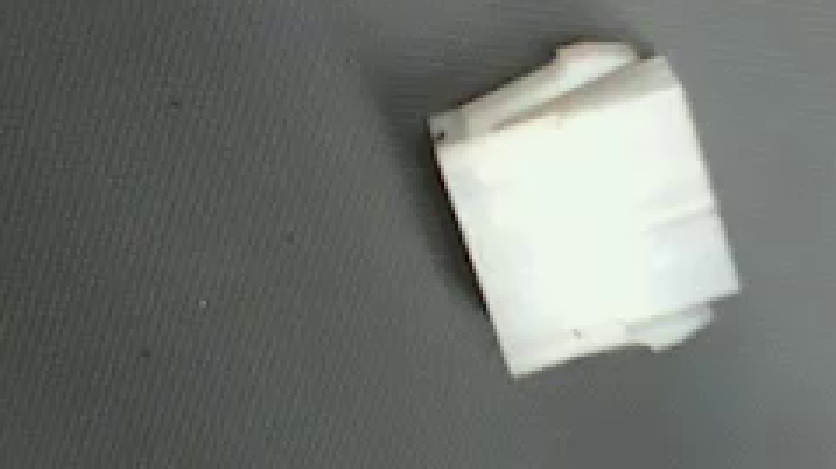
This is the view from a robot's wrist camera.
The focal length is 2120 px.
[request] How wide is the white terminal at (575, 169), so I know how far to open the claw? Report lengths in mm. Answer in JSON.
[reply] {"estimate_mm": 23}
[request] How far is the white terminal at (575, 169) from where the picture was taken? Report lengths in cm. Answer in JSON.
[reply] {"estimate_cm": 19.0}
